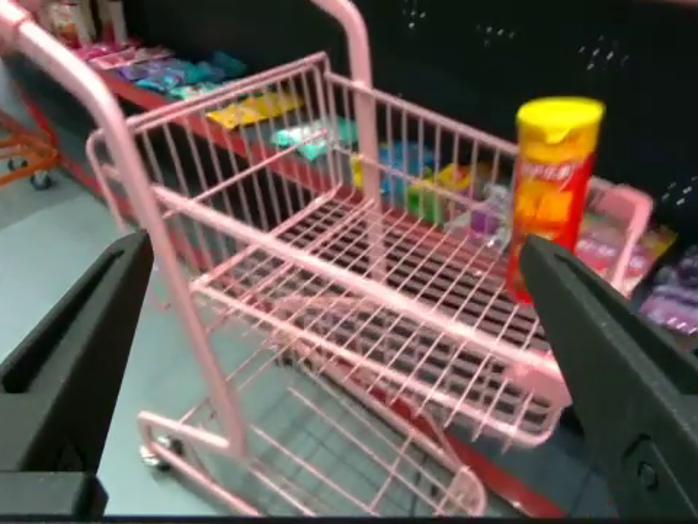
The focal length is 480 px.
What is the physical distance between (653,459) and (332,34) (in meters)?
1.126

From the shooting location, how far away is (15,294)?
49.28 inches

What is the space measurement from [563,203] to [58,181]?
1795mm

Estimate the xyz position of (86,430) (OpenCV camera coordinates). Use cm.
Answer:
(-4.9, 3.2, 8.4)

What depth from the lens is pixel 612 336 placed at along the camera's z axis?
9.4 centimetres

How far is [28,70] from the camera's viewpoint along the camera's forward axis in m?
2.192

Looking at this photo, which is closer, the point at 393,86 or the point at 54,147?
the point at 393,86

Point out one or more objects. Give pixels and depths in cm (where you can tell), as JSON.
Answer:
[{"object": "cart", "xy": [333, 277]}, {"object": "can", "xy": [548, 184], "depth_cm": 44.6}]

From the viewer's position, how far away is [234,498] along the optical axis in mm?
845

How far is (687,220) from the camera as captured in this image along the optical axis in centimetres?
84.3

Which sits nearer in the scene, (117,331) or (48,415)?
(48,415)

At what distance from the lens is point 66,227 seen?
1.479 metres

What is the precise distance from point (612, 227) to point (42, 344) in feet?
2.731

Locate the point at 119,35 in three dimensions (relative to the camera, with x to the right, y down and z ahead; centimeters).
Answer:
(-73.2, -72.4, 144.5)

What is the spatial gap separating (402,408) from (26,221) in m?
1.373

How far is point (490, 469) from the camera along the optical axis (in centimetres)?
90.5

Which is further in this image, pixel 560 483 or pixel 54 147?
pixel 54 147

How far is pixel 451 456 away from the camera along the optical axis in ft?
2.896
